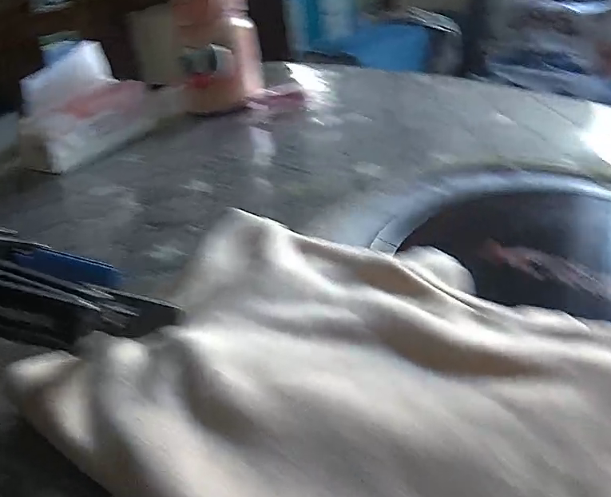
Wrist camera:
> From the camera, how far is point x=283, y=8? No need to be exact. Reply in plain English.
Estimated at 285 centimeters.
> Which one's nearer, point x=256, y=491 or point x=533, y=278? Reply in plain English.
It looks like point x=256, y=491 is nearer.
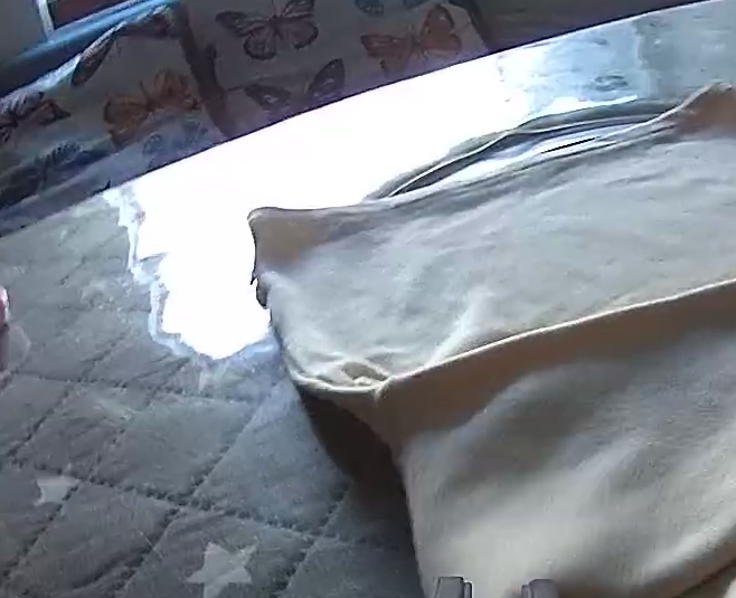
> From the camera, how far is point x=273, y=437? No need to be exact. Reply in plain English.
Estimated at 29 centimeters.
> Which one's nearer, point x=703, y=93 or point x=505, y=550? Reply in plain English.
It looks like point x=505, y=550 is nearer.
